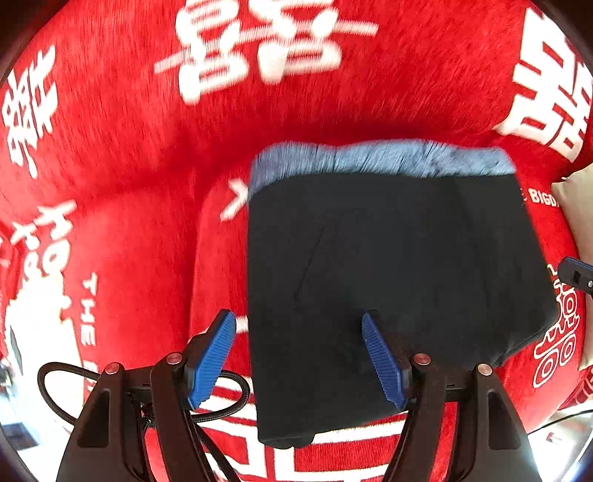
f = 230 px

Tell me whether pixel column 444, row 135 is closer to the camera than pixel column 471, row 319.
no
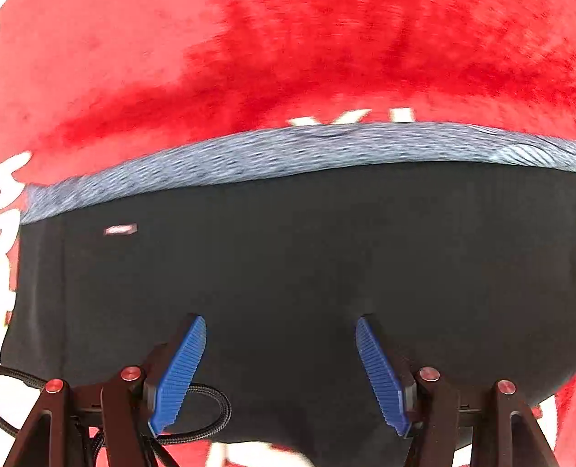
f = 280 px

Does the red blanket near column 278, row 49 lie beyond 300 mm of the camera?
no
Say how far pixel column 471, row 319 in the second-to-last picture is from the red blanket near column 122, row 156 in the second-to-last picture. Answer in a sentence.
The segment joining pixel column 471, row 319 in the second-to-last picture and the red blanket near column 122, row 156 in the second-to-last picture has a length of 375 mm.
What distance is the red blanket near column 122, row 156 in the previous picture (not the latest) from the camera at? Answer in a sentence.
Looking through the camera, the red blanket near column 122, row 156 in the previous picture (not the latest) is about 195 mm away.
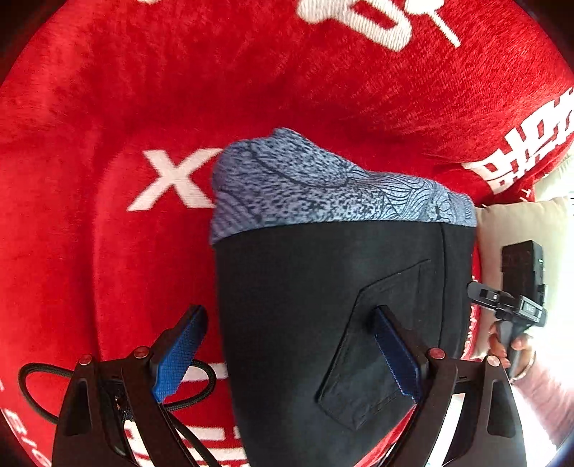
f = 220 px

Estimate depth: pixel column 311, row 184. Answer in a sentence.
From the lens, pixel column 311, row 184 is about 81 mm away.
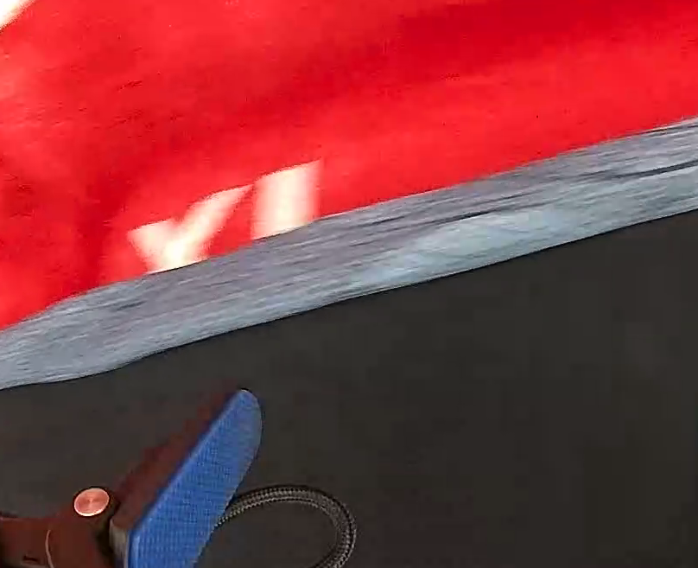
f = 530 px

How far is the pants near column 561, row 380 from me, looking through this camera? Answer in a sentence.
In this image, the depth of the pants near column 561, row 380 is roughly 134 mm.
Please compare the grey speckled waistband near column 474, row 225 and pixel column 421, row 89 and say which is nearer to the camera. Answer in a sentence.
Weighing the grey speckled waistband near column 474, row 225 against pixel column 421, row 89 for camera distance, the nearer is the grey speckled waistband near column 474, row 225.
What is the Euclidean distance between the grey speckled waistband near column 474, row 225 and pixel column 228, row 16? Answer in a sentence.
A straight line from the grey speckled waistband near column 474, row 225 to pixel column 228, row 16 would be 103 mm long.
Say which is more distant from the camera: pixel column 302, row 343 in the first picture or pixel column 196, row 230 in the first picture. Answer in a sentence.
Of pixel column 302, row 343 in the first picture and pixel column 196, row 230 in the first picture, the camera is farther from pixel column 196, row 230 in the first picture.
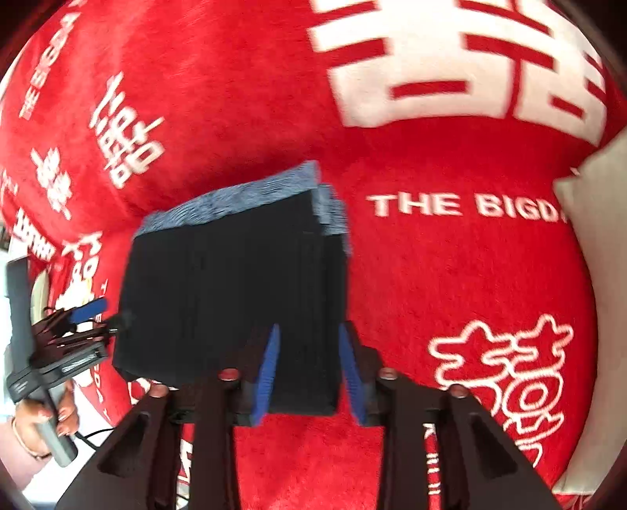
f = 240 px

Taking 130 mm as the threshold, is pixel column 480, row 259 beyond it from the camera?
yes
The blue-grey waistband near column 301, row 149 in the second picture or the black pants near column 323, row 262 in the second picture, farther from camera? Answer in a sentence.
Looking at the blue-grey waistband near column 301, row 149 in the second picture and the black pants near column 323, row 262 in the second picture, the one further back is the blue-grey waistband.
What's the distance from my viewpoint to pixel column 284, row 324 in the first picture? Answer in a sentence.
Relative to the camera, pixel column 284, row 324 in the first picture sits at a depth of 127 mm.
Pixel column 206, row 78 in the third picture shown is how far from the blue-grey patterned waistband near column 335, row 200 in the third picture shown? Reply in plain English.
Straight-line distance, the blue-grey patterned waistband near column 335, row 200 in the third picture shown to pixel column 206, row 78 in the third picture shown: 97 mm.
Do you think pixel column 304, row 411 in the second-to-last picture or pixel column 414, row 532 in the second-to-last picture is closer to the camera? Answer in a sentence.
Checking pixel column 304, row 411 in the second-to-last picture against pixel column 414, row 532 in the second-to-last picture, the one with less depth is pixel column 414, row 532 in the second-to-last picture.
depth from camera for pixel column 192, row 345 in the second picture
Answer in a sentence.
Pixel column 192, row 345 in the second picture lies at roughly 94 mm from the camera.
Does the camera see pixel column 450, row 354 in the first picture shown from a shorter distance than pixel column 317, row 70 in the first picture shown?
yes
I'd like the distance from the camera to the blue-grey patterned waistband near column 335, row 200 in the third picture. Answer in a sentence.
Looking through the camera, the blue-grey patterned waistband near column 335, row 200 in the third picture is about 80 mm away.
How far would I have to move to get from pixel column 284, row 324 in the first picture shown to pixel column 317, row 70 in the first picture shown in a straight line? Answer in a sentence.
The 3D distance between pixel column 284, row 324 in the first picture shown and pixel column 317, row 70 in the first picture shown comes to 191 mm.
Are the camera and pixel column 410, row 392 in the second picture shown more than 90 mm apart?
no
